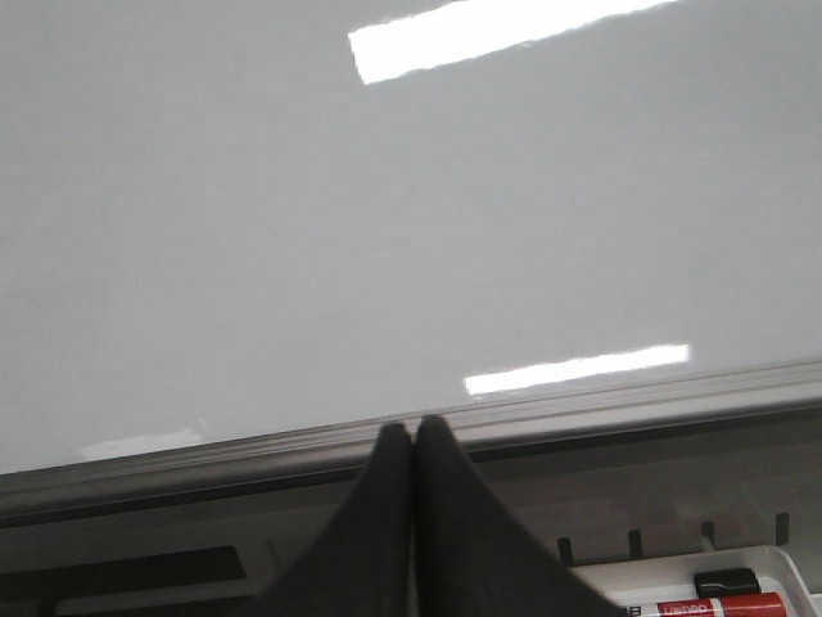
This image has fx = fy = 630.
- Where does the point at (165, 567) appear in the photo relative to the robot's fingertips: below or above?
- Below.
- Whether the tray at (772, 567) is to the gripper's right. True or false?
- True.
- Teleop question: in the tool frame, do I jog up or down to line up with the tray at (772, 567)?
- Down.
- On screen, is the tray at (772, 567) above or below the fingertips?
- Below.
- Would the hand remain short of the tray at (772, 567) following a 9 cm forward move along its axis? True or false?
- True.
